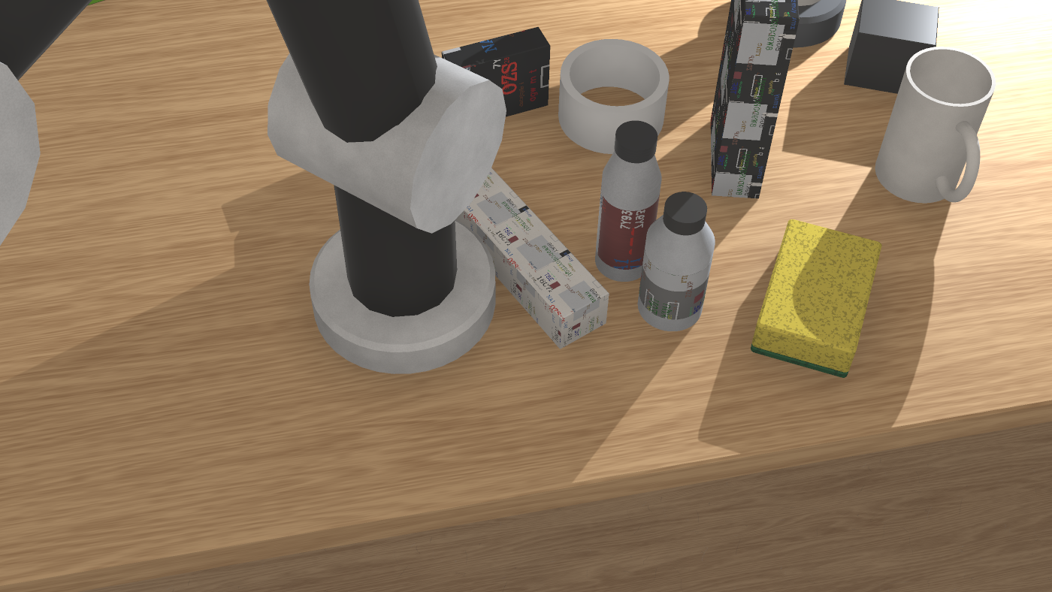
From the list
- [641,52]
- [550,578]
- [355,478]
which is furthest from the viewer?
[550,578]

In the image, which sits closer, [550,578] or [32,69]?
[32,69]

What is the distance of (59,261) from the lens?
40.46 inches

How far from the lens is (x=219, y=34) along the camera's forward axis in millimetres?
1198

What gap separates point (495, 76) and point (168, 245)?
0.985 ft

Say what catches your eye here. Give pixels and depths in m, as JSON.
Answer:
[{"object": "box", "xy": [536, 264], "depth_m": 0.983}]

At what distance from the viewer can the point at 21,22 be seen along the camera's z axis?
1.655 feet

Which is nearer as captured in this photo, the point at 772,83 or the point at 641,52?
the point at 772,83

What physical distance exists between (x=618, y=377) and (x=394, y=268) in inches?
7.34

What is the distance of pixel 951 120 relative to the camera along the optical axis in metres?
1.007

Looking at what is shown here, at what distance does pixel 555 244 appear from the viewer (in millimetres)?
996

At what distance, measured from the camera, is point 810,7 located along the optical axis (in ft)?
3.869

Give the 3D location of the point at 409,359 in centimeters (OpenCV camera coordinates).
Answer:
(-8.4, 4.6, 94.8)

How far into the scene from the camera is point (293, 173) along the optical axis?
1.090m

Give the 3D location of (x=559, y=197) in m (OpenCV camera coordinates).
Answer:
(0.028, -0.081, 1.078)

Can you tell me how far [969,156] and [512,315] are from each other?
1.212ft

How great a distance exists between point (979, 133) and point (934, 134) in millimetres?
135

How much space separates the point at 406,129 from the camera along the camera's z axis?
794mm
